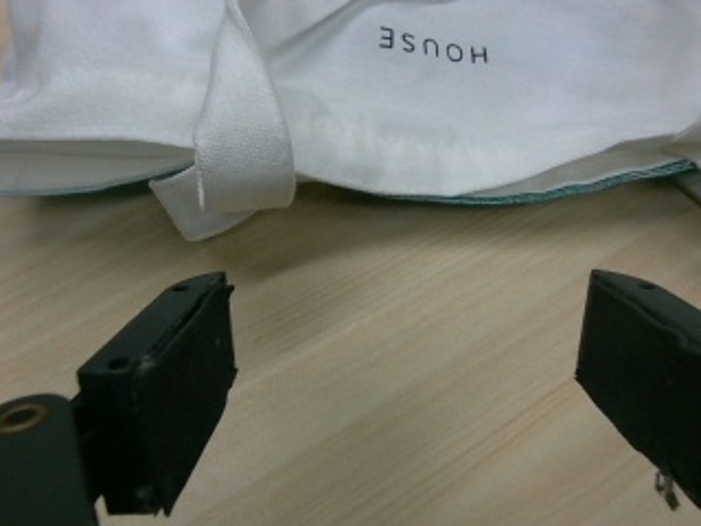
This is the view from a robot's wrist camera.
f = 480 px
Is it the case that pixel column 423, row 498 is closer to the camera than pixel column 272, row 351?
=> Yes.
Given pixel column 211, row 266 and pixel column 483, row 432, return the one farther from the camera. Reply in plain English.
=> Between pixel column 211, row 266 and pixel column 483, row 432, the one lying at greater depth is pixel column 211, row 266.
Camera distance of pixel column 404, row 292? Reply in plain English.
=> The distance from the camera to pixel column 404, row 292 comes out to 17.4 centimetres.
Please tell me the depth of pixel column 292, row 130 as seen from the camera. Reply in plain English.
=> Pixel column 292, row 130 appears at a camera distance of 17.5 centimetres.
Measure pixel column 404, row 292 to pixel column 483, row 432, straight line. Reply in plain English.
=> Measured point to point, pixel column 404, row 292 and pixel column 483, row 432 are 5.5 centimetres apart.
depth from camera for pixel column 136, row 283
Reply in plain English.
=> The camera sees pixel column 136, row 283 at a depth of 17.7 centimetres.
